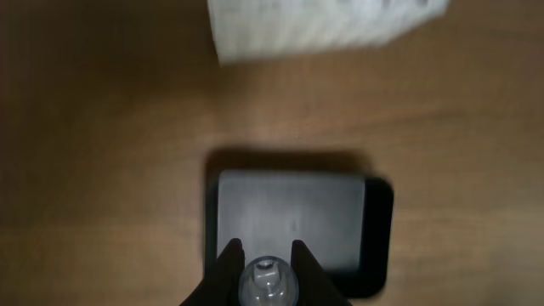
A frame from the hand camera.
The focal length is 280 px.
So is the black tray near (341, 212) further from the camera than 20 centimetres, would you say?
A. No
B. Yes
B.
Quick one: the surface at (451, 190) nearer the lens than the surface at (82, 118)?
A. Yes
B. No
B.
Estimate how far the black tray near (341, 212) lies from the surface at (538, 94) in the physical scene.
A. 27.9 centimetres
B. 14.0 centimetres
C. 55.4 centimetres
A.
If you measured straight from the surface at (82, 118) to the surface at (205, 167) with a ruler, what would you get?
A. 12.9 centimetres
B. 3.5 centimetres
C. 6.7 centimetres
A.
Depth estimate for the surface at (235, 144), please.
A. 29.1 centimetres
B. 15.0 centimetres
A.
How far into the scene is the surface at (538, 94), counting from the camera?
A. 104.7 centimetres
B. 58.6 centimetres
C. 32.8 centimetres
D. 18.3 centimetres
C.
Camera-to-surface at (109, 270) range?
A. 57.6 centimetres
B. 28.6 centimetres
B.
